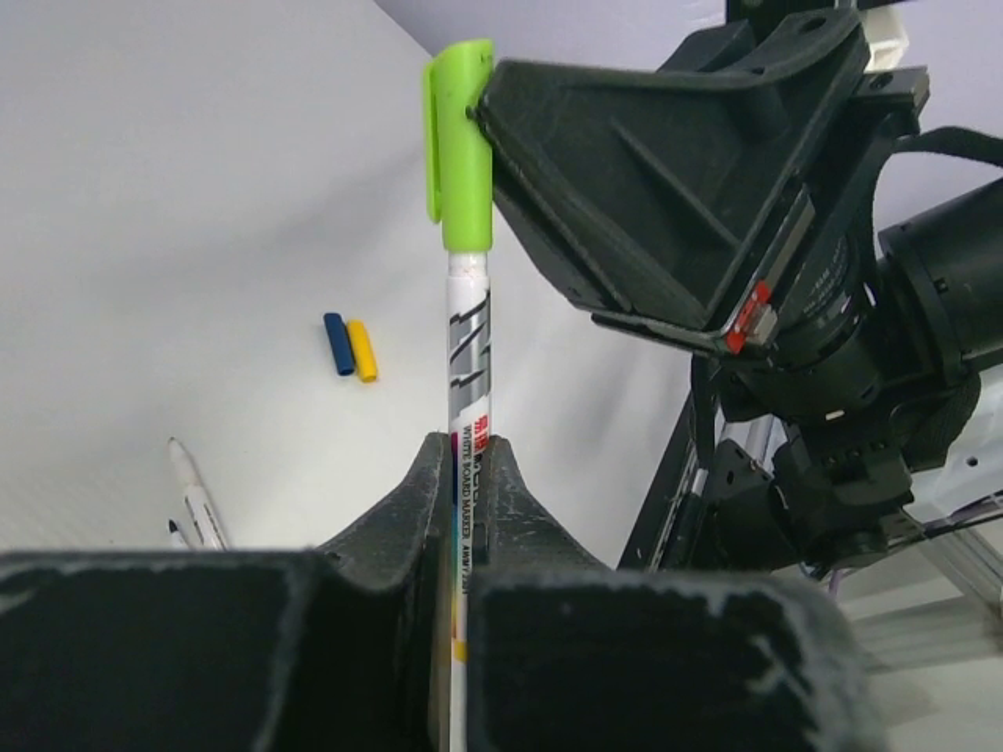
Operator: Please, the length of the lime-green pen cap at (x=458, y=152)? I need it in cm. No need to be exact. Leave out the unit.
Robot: 4
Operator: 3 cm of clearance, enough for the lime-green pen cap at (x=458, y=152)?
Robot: Yes.
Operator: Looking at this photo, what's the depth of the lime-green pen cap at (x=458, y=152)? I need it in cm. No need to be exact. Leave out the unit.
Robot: 13
